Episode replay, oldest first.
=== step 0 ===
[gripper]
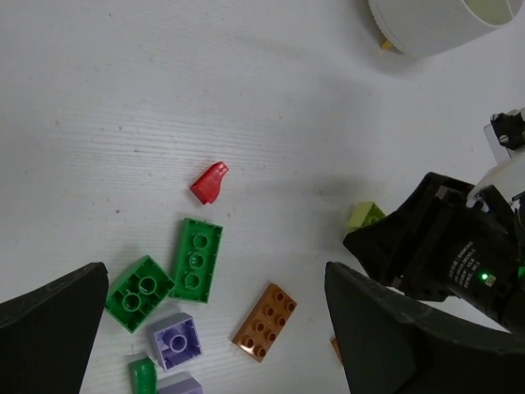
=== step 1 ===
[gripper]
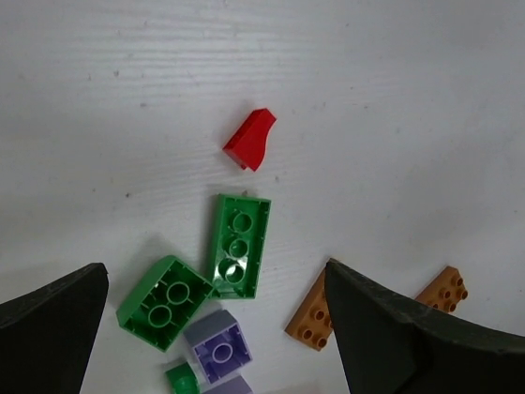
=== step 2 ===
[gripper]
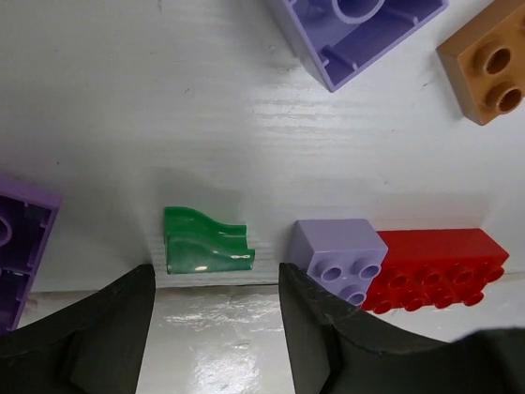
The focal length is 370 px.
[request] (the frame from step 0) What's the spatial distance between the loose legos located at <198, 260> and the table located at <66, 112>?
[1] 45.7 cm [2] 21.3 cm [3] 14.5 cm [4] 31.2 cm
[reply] [3] 14.5 cm
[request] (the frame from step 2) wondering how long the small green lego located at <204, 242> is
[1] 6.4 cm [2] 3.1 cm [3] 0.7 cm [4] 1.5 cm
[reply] [2] 3.1 cm
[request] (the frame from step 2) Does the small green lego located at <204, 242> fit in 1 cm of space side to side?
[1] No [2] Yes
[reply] [1] No
